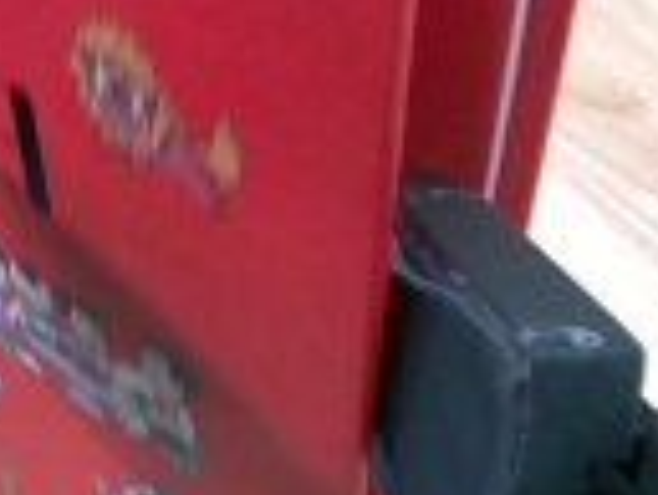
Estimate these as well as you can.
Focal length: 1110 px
Operator: In this image, which is closer: the book at pixel (53,38) or pixel (604,165)?
Robot: book at pixel (53,38)
Operator: What's the spatial distance between pixel (604,165) and the book at pixel (53,38)? Give it in centimeters. Digits only.
Robot: 21.9
Operator: Need to know if pixel (589,191) is further from the camera than pixel (354,191). Answer yes or no.
Robot: yes
Operator: Can you tell how far pixel (48,369) is from the camera? Give it in centimeters. Digits only.
Robot: 12.7
Operator: Estimate the camera's range to pixel (226,155). Give it in centimeters. Digits only.
Robot: 7.9
